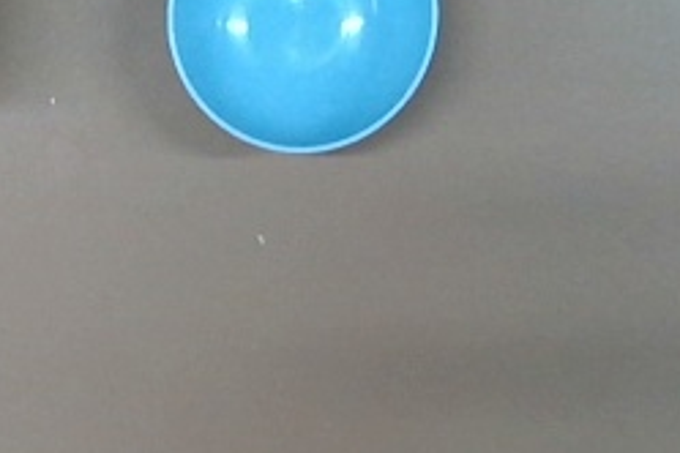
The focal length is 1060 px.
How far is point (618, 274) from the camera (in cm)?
60.1
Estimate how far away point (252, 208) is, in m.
0.601
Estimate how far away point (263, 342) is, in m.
0.614
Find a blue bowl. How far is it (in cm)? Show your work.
Pixel: (304, 4)
Edges: (170, 15), (438, 15)
Apparent span = 438 - 170 = 268 px
True span ≈ 13.8 cm
Depth = focal length * true span / apparent span = 1060 * 13.8 / 268 = 54.6 cm
